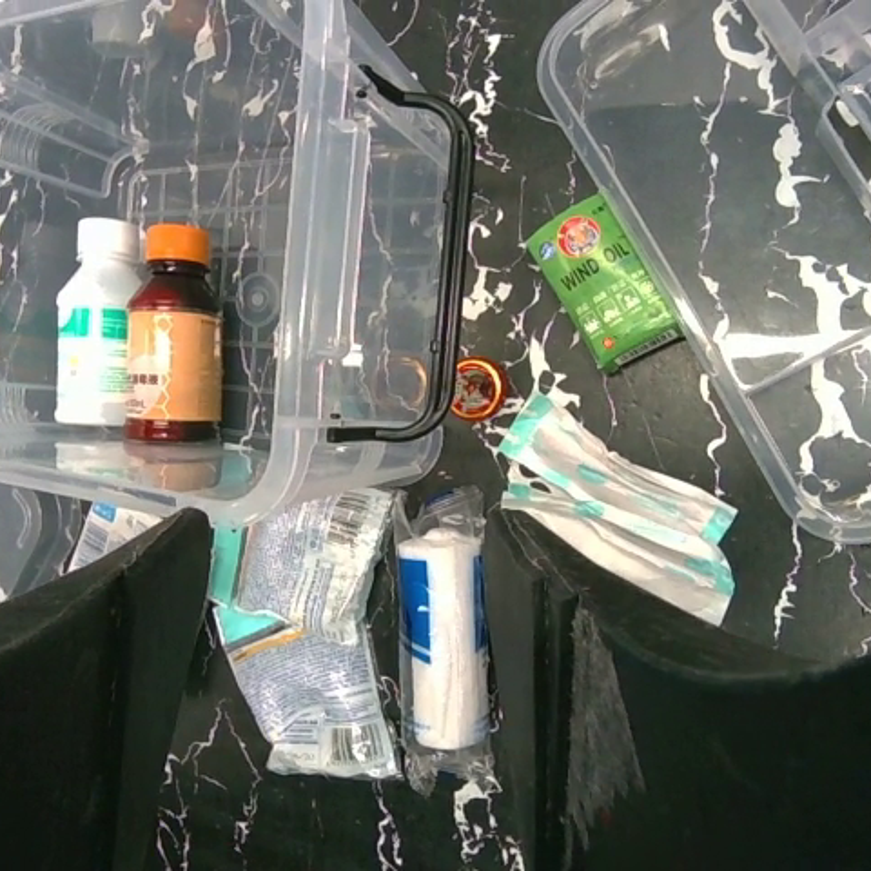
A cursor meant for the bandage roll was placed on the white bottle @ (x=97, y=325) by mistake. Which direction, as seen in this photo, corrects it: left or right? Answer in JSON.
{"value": "right"}

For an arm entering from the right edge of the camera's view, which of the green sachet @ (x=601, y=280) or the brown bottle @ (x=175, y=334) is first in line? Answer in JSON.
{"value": "the green sachet"}

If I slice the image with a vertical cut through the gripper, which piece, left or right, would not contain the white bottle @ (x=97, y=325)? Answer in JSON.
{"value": "right"}

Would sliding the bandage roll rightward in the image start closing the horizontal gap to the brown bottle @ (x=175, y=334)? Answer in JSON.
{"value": "no"}

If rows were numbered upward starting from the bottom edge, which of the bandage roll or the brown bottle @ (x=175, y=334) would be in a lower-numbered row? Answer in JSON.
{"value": "the bandage roll"}

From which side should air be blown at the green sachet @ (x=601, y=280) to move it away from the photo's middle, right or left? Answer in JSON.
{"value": "left"}

